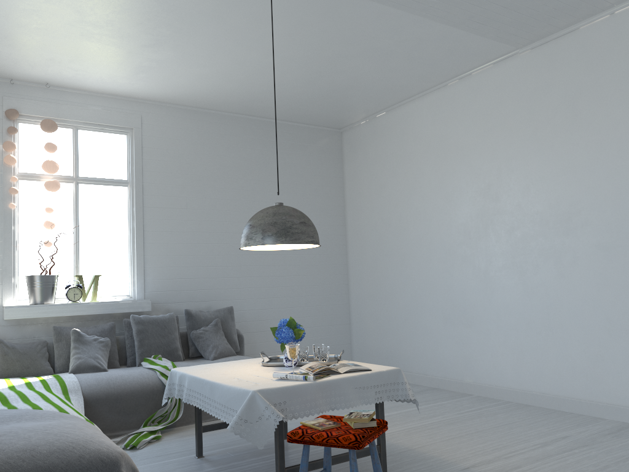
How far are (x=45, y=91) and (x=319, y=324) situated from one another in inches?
180

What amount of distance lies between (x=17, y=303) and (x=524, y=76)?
231 inches

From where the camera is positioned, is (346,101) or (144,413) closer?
(144,413)

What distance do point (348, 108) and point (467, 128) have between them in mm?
1762

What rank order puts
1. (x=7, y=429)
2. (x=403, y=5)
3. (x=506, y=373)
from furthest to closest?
(x=506, y=373) → (x=403, y=5) → (x=7, y=429)

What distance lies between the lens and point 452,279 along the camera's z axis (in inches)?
255

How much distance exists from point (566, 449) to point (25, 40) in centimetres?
580

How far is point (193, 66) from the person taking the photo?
578 centimetres

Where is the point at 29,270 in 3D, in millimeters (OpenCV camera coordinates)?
(-3124, 272, 5964)

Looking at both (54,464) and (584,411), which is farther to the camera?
(584,411)

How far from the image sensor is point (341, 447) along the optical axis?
8.69 feet

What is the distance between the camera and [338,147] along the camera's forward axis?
8.34 m

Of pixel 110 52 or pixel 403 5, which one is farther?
pixel 110 52

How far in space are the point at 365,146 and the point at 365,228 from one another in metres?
1.19

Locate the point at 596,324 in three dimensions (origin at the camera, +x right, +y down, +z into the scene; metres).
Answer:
(2.59, 0.72, 5.01)

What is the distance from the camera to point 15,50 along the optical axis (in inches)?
207

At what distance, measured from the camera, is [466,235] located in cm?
630

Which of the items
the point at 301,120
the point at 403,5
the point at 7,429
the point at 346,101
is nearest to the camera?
the point at 7,429

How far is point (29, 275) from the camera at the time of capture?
5.96 meters

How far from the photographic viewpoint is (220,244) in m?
7.14

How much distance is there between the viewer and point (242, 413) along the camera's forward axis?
310cm

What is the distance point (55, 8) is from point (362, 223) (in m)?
4.74

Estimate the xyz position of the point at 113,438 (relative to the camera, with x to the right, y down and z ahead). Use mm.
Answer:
(-1805, 1733, 4902)
